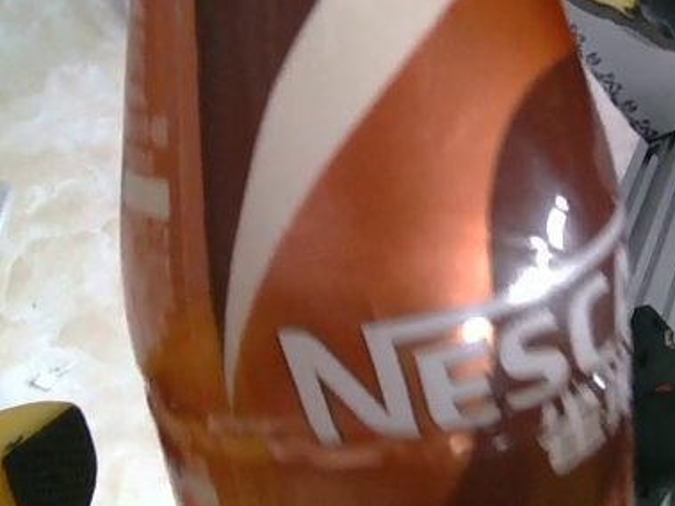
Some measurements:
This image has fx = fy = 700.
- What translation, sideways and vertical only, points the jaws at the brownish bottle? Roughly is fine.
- Left: 0 cm, then up: 4 cm
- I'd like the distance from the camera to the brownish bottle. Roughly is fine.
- About 6 cm
